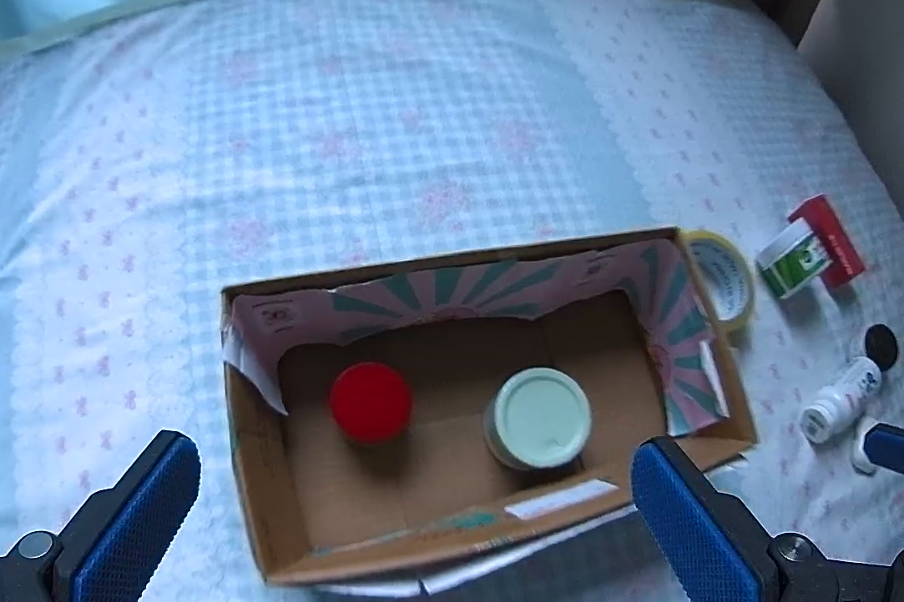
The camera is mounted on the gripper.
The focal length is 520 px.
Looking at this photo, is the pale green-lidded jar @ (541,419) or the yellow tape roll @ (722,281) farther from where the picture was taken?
The yellow tape roll
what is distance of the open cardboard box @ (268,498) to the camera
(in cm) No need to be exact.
27 centimeters
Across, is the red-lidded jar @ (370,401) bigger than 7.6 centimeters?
No
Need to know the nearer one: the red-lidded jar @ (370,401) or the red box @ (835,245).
The red-lidded jar
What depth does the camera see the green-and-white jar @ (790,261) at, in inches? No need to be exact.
16 inches
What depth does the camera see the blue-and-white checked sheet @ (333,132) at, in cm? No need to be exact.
46 centimeters
